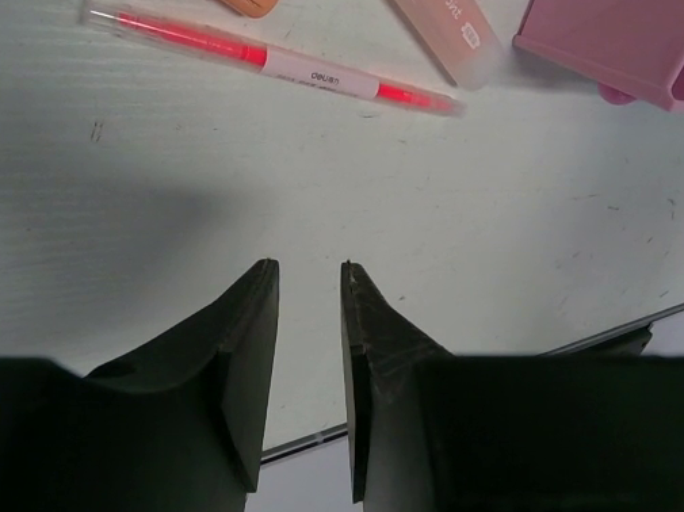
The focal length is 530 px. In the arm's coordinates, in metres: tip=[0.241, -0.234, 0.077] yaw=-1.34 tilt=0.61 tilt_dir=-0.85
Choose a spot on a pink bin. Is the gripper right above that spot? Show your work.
Pink bin: pixel (652, 4)
Going straight down, the gripper lands at: (220, 173)
Gap right in the picture ≈ 0.142 m
Gap up in the picture ≈ 0.054 m
Picture right, in the arm's axes = (cos(yaw), sin(yaw)) = (cos(-1.34), sin(-1.34)) = (0.229, -0.973)
Picture up, in the arm's axes = (-sin(yaw), cos(yaw)) = (0.973, 0.229)
Move = gap right * picture right + gap up * picture up = 0.142 * (0.229, -0.973) + 0.054 * (0.973, 0.229) = (0.085, -0.126) m
New position = tip + move = (0.241, -0.234) + (0.085, -0.126) = (0.326, -0.360) m
Distance to move = sqrt(0.085^2 + (-0.126)^2) = 0.152 m
Lined up (within 0.02 m)? 0.152 >= 0.02, so no
